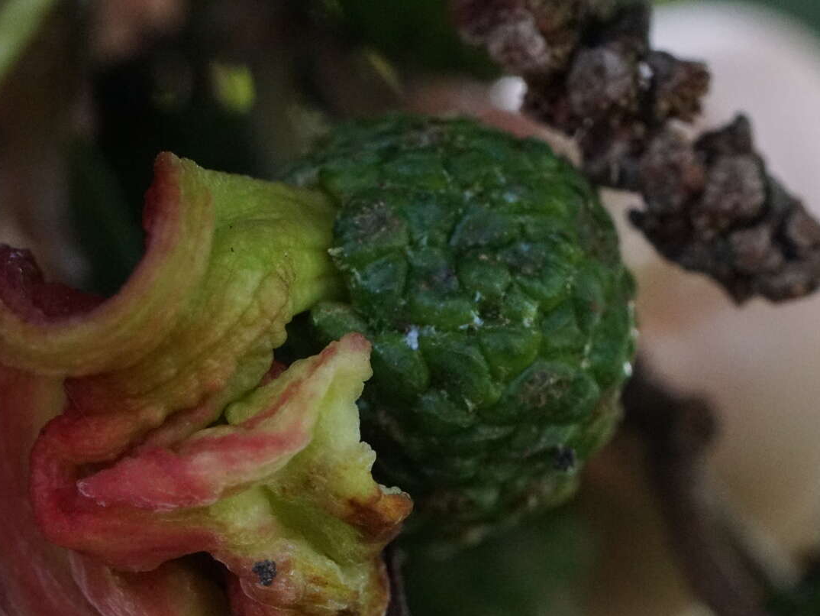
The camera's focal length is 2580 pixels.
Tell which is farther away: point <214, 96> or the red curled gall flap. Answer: point <214, 96>
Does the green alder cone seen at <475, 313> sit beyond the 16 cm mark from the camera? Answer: no
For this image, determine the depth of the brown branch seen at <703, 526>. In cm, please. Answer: 8.6 cm
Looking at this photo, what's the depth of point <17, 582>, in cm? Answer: 6.4 cm
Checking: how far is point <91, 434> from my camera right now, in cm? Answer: 6.1 cm
